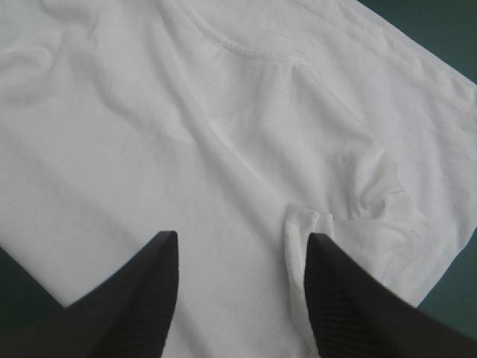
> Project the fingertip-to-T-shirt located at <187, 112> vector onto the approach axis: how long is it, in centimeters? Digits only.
19.8
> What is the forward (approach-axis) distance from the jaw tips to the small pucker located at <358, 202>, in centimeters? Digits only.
13.3
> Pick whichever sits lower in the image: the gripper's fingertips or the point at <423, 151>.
the gripper's fingertips
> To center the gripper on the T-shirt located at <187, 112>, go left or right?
left
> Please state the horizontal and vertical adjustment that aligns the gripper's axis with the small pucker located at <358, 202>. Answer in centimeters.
8.4 right, 4.7 down
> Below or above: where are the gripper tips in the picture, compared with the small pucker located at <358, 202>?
below
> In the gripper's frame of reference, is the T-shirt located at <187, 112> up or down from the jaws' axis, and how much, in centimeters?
0.3 up
